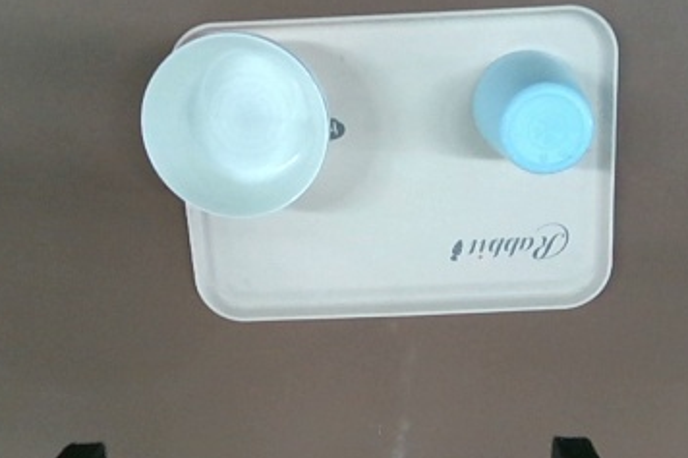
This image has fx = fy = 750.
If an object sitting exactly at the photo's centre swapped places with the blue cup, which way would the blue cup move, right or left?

Left

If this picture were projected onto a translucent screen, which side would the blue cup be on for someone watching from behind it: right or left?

Left

